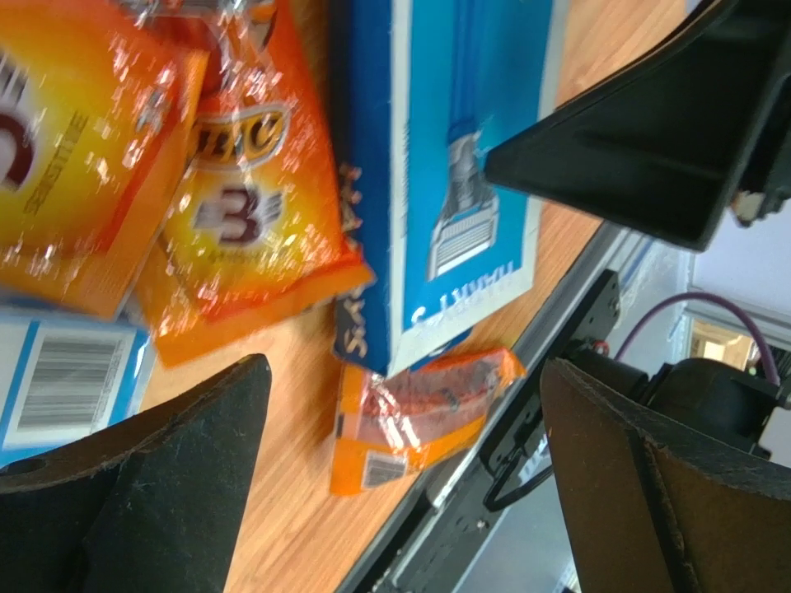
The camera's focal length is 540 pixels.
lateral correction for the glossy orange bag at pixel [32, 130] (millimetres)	75 to the left
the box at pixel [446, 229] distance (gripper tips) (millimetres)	78
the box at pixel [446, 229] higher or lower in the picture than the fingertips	higher
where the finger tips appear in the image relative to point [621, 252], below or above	below
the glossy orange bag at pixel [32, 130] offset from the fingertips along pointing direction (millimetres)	13
